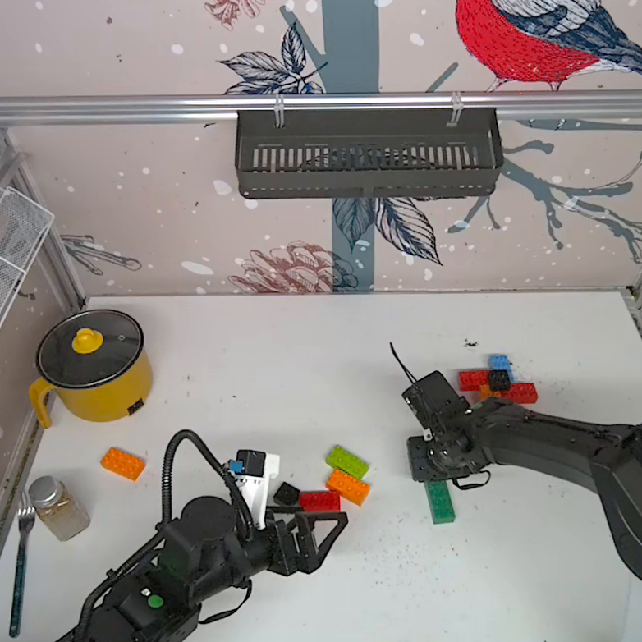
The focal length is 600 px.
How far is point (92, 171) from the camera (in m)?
1.056
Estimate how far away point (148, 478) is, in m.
0.977
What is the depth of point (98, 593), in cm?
61.3
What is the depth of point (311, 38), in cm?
89.6
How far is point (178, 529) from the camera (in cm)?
60.5
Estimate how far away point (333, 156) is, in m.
1.073
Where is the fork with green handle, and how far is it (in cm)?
(25, 518), 92.5 cm
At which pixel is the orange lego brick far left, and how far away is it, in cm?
(133, 469), 96.8 cm
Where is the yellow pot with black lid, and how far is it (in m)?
(94, 364), 0.986 m
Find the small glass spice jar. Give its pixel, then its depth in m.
(58, 509), 0.853 m
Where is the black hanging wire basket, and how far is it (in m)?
(291, 153), 1.078 m
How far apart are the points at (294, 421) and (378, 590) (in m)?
0.315
